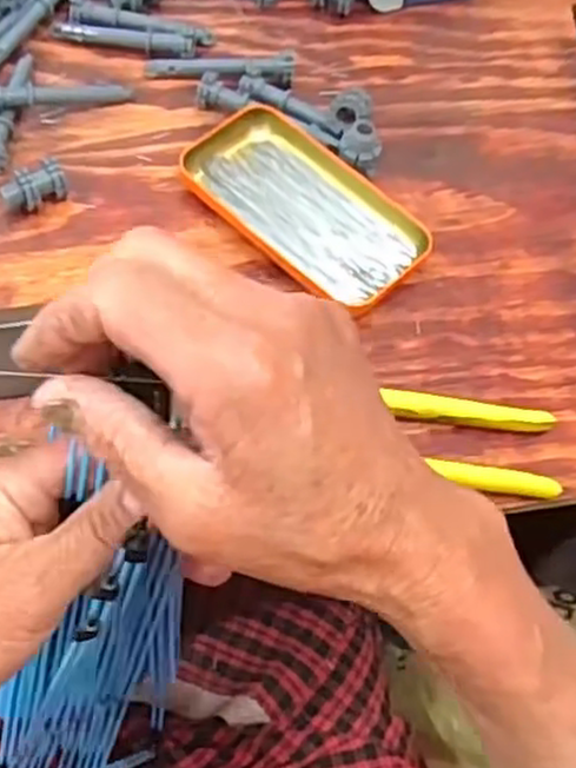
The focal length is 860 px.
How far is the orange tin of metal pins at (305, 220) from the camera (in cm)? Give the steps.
Opposite edges: (209, 130), (397, 286)
Real size ≈ 14.1 cm
Size in the image = sqrt((397 - 209)^2 + (286 - 130)^2) = 244 px
Distance = focal length * real size / size in the image = 860 * 14.1 / 244 = 49.7 cm
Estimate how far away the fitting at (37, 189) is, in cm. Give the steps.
Opposite edges: (1, 201), (65, 175)
Real size ≈ 3.9 cm
Size in the image = sqrt((65 - 1)^2 + (201 - 175)^2) = 69 px
Distance = focal length * real size / size in the image = 860 * 3.9 / 69 = 48.6 cm
